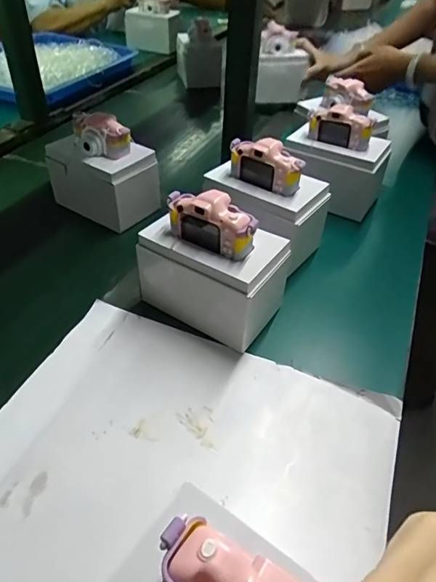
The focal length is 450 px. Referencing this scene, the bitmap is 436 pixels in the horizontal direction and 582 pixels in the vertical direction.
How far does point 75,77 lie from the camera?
101.4 cm

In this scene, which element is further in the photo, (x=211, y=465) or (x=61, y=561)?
(x=211, y=465)

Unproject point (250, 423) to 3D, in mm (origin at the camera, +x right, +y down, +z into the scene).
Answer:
(30, 124, 419)

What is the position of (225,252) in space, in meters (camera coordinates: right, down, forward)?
(0.008, -0.038, 0.443)

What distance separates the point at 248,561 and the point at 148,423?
21.5 centimetres

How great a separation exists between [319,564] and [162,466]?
5.61 inches

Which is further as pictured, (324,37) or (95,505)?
(324,37)

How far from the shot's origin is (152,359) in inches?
18.50

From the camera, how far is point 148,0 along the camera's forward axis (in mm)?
1253

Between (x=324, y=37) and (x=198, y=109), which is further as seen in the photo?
(x=324, y=37)

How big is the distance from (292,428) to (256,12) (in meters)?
0.529

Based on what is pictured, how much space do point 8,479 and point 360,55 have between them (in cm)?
91.3

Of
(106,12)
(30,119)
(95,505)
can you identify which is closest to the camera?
(95,505)

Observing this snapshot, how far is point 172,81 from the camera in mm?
1206

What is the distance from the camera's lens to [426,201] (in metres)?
0.826

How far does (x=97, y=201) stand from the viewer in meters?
0.639

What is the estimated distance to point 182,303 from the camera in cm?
54.2

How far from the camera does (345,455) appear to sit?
1.309 feet

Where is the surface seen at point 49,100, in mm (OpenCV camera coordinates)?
(-361, -408, 956)

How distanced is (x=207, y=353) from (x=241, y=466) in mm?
129

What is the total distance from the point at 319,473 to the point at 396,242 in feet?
1.976

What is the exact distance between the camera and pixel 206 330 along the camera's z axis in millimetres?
550

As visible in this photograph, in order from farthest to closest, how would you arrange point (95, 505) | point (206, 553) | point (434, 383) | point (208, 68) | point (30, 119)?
1. point (434, 383)
2. point (208, 68)
3. point (30, 119)
4. point (95, 505)
5. point (206, 553)
